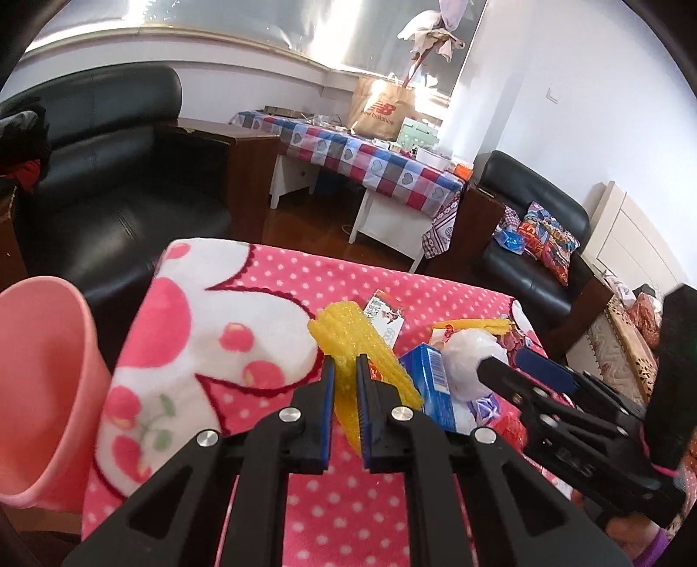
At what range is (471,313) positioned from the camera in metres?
0.342

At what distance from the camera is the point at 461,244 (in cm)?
107.3

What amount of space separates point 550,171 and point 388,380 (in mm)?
1920

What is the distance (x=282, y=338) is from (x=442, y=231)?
1.024 meters

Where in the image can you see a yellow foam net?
[349, 338]

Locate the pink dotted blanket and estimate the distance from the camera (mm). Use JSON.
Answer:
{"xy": [270, 279], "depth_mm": 280}

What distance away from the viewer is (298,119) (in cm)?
126.3

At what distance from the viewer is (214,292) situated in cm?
23.7

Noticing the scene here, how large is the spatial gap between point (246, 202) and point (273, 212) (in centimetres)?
80.6

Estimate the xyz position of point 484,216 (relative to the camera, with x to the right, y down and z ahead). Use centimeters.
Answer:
(56.7, -32.8, 97.3)

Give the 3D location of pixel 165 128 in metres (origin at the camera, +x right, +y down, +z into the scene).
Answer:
(-0.616, -0.572, 0.624)

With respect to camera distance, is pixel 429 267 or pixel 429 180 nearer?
pixel 429 180

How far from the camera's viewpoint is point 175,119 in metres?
0.723

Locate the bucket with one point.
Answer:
(39,375)

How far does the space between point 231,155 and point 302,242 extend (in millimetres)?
765

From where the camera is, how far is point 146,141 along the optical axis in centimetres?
62.9

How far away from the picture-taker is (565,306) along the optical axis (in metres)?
0.959

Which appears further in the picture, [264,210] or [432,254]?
[432,254]

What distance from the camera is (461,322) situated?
0.260m

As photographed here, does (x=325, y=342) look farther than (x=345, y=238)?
No
